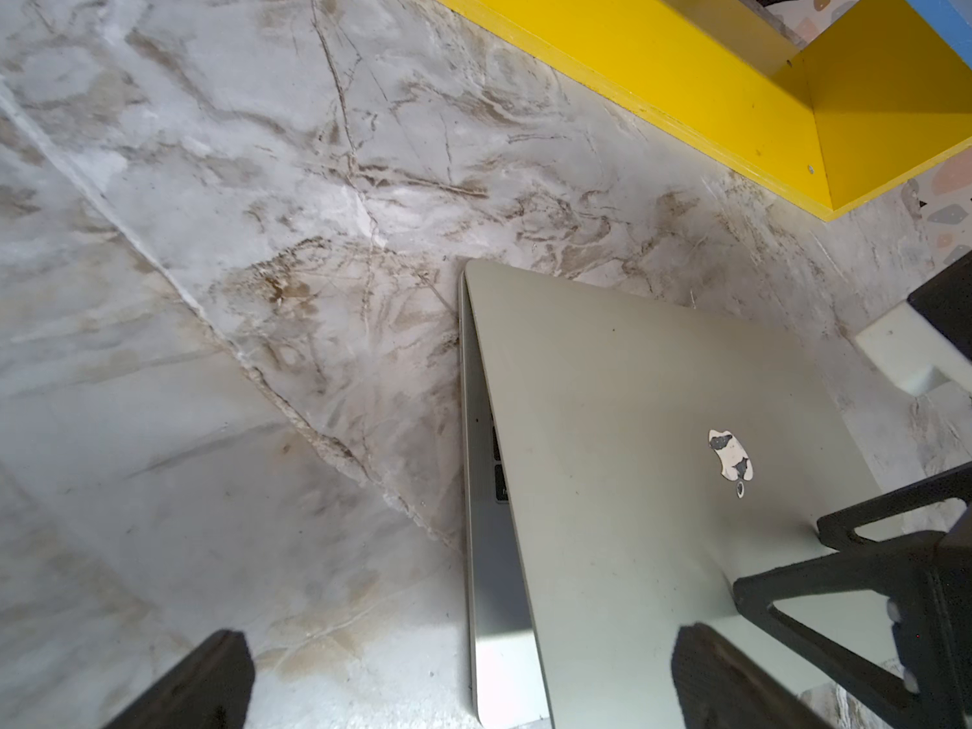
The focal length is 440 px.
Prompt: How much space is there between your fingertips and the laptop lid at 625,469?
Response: Roughly 13.6 cm

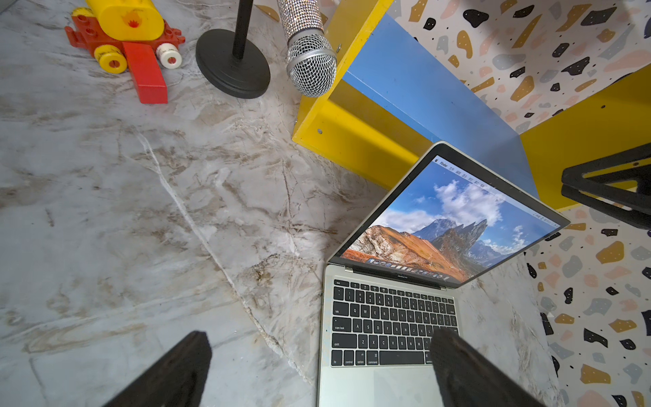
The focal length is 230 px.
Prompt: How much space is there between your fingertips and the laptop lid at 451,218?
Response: Roughly 25.4 cm

